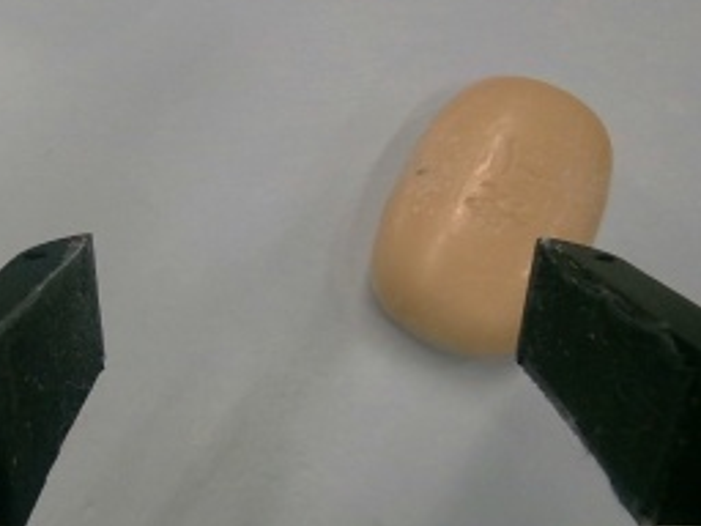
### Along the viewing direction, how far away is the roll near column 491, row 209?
17.2 cm

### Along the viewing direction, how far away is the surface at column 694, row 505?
7.9 cm

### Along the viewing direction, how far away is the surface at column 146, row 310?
18.0 cm

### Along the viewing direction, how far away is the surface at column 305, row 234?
19.4 cm

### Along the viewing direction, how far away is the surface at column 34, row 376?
7.5 cm

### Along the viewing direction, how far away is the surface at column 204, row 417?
17.0 cm

